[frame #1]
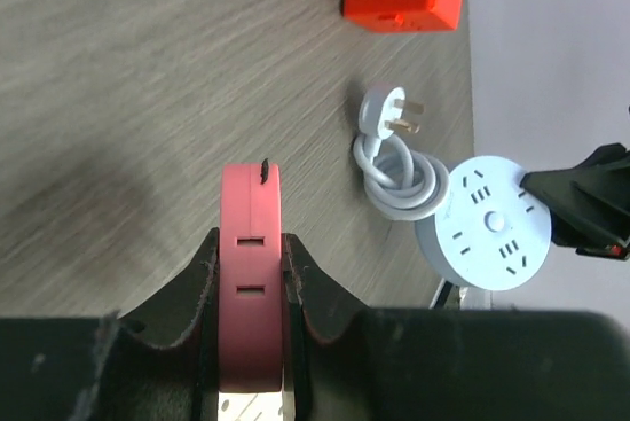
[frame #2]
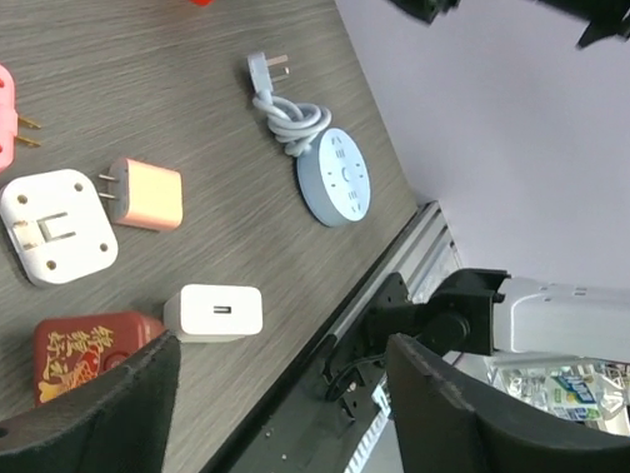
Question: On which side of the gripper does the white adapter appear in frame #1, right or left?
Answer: right

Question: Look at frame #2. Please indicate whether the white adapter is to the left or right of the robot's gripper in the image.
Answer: left

